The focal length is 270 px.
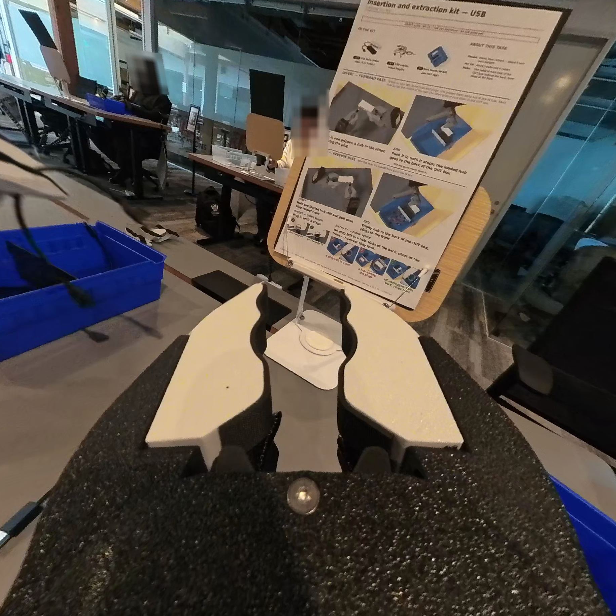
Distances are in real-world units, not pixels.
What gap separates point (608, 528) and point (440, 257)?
1.213 feet

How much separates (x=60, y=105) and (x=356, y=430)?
4244 mm

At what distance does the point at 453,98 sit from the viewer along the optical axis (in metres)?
0.408

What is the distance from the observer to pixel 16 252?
472mm

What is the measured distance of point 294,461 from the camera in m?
0.367

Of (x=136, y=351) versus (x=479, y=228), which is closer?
(x=479, y=228)

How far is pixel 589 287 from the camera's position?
2.833ft

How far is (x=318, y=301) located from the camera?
7.241 feet

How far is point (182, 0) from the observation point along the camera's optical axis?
4.025 meters

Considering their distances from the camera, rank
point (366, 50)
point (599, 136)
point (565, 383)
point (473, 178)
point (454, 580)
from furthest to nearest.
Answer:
point (599, 136)
point (565, 383)
point (366, 50)
point (473, 178)
point (454, 580)

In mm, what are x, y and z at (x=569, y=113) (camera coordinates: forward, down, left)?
(2570, -1808, -2431)

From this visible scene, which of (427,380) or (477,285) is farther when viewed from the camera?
(477,285)

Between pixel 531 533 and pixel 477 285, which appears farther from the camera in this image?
pixel 477 285

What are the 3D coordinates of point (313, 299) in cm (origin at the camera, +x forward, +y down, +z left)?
(222.0, -6.7, -4.4)

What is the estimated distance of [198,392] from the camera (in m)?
0.072

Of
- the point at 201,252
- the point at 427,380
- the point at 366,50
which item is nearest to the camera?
the point at 427,380

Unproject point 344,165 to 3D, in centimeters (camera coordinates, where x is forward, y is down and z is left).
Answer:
(47.0, -24.5, -6.3)

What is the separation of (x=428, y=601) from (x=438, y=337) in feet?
7.970

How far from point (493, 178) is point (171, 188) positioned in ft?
13.425

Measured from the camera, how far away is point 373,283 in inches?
18.68

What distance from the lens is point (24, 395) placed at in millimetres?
348

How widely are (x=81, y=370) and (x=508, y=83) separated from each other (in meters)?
0.739

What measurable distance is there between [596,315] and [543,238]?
2.970 m
